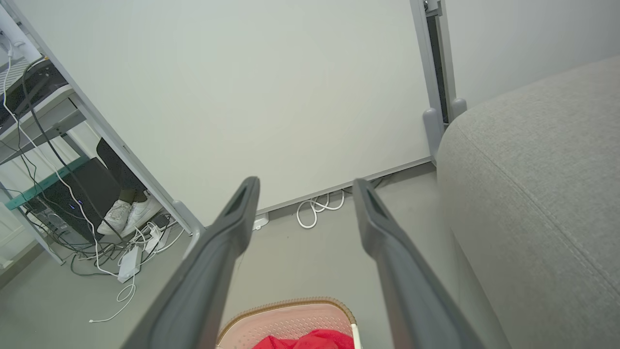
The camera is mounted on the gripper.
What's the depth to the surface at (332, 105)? about 69.7 cm
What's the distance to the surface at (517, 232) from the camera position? about 24.6 cm
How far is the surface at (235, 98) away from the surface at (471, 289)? about 76.3 cm
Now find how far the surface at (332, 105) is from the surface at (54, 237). about 214.6 cm
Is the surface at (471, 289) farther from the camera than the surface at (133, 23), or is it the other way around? the surface at (133, 23)
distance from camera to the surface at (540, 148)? about 26.5 cm
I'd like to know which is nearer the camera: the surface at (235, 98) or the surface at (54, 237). the surface at (235, 98)
